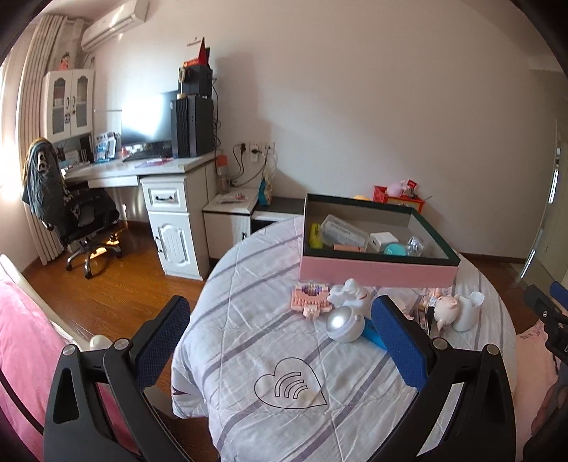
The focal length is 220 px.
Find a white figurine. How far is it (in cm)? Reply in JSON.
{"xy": [350, 291], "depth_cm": 23.3}
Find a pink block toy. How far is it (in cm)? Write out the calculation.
Location: (309, 298)
Edges: (290, 300), (328, 301)
Apparent size = sqrt((328 - 290)**2 + (301 - 300)**2) = 38 px
Physical size ~ 4.8 cm
Distance = focal length * physical size / apparent size = 220 * 4.8 / 38 = 27.8 cm
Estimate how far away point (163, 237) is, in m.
1.194
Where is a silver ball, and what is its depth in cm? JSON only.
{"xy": [342, 321], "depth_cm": 21.4}
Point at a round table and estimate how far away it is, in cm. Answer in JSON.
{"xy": [248, 355], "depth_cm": 20.7}
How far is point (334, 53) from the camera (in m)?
1.059
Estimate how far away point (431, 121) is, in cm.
116.7
